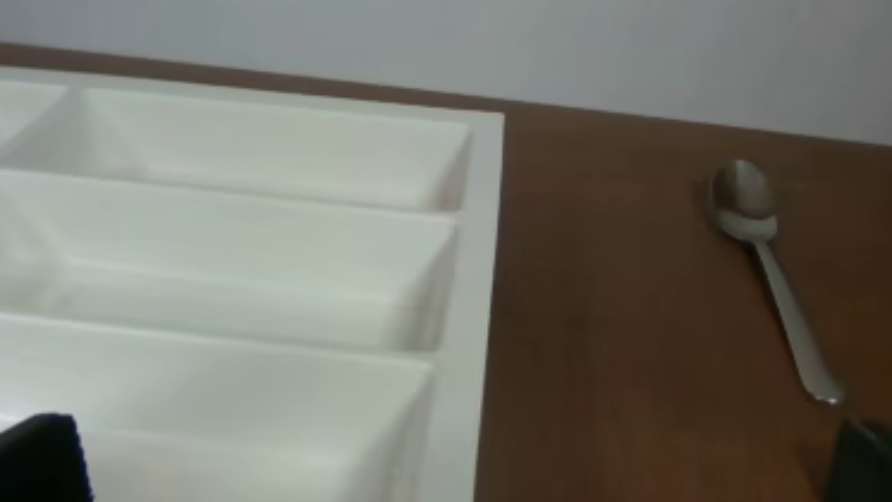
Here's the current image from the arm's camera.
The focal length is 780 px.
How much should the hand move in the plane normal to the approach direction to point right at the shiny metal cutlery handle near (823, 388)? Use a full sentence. To line the gripper up with the shiny metal cutlery handle near (823, 388) in its own frame, it should move 173 mm right and 169 mm down.
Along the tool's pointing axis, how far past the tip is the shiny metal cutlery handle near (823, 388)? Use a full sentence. The shiny metal cutlery handle near (823, 388) lies ahead of the gripper tips, along the gripper axis, by 212 mm.
